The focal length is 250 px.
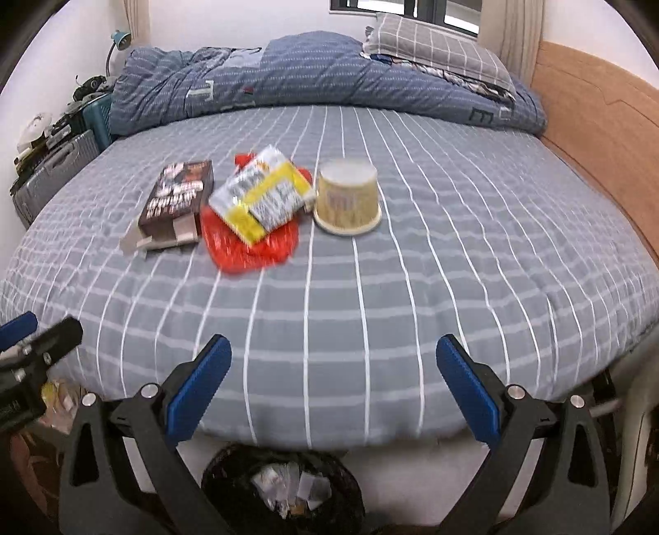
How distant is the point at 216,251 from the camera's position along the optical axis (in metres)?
0.26

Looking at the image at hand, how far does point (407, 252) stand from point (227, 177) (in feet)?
1.06

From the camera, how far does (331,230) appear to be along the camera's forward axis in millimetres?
296

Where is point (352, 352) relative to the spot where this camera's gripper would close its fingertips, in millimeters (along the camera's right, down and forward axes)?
(12, 32, 70)

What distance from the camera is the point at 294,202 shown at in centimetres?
28.6

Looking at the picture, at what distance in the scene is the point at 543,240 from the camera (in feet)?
1.02

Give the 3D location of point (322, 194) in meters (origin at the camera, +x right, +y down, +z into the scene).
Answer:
(-0.015, -0.084, 0.277)

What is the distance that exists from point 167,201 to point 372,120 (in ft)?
2.10

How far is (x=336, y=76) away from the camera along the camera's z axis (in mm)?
688

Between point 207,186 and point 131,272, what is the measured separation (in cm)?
15.8

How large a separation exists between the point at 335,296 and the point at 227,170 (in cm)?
33.9

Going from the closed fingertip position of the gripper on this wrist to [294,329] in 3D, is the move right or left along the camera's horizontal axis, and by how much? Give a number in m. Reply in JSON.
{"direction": "left", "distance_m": 0.036}

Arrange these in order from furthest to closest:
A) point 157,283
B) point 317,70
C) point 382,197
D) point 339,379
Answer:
point 317,70, point 382,197, point 157,283, point 339,379

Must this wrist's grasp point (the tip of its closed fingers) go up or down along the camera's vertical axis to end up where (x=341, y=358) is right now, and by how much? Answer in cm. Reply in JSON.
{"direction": "down", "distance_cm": 3.6}

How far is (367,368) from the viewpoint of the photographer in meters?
0.19

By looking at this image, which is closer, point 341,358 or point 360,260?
point 341,358

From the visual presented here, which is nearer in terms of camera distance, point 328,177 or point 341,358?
point 341,358

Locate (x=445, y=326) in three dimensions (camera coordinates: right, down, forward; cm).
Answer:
(10.3, 5.4, 21.8)

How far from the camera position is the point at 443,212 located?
13.54 inches

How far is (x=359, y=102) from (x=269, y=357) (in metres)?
0.91

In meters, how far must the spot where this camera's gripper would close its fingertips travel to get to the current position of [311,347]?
0.08

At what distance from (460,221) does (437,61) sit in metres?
0.85

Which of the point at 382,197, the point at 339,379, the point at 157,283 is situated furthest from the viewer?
the point at 382,197

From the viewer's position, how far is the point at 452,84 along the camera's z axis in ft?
2.34

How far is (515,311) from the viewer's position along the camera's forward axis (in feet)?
0.75

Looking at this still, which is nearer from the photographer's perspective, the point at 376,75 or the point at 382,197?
the point at 382,197

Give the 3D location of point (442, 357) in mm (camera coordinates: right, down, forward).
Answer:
(48, 39, 101)
